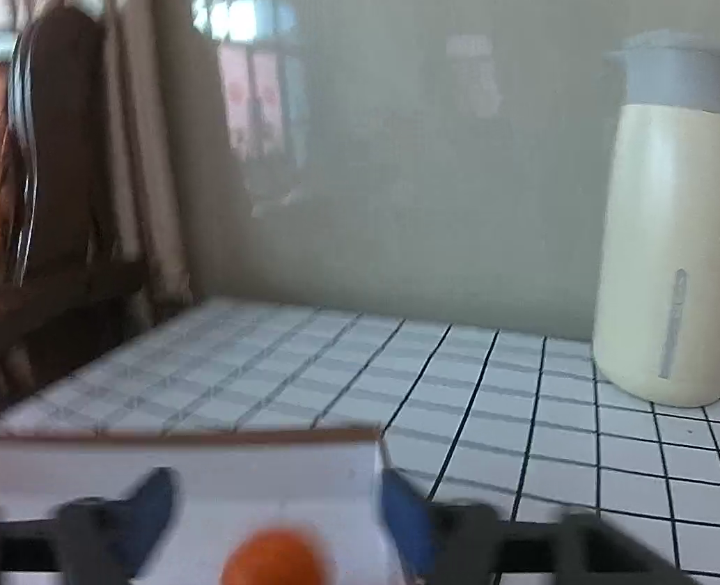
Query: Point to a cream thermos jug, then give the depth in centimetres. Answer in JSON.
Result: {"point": [674, 232], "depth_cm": 31.6}
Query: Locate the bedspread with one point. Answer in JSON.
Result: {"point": null}
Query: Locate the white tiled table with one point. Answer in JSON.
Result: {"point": [569, 427]}
